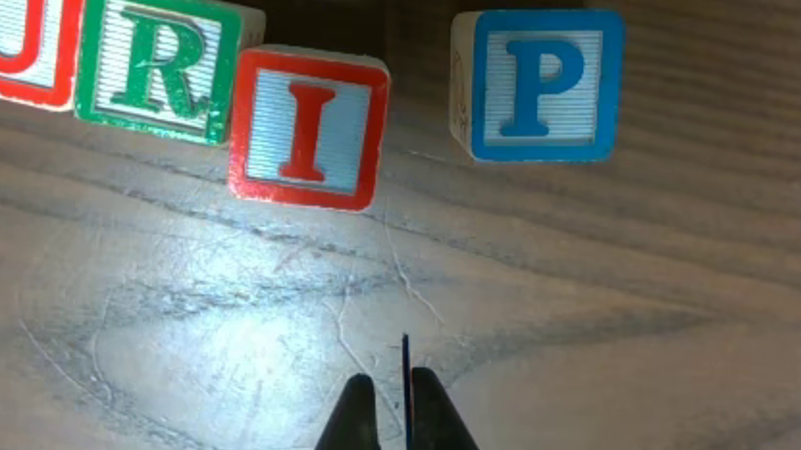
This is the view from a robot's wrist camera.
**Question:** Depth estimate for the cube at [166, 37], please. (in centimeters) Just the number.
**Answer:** 12.0

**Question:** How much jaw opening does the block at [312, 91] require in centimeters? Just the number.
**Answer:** 2.9

